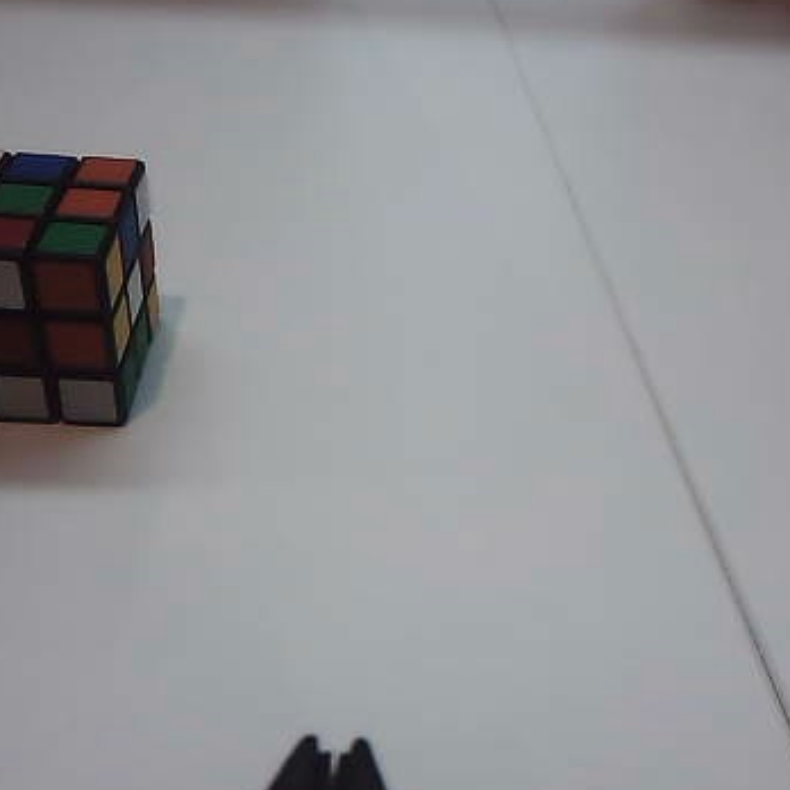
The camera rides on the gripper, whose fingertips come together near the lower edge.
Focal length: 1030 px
Q: For alignment with the cube located at (17, 259), what lateral step should the arm take? Use inches.
A: Left: 4.0 inches.
Q: Measured only along the gripper's pointing direction, how far away from the fingertips is the cube located at (17, 259)? Use inches.
A: 7.0 inches.
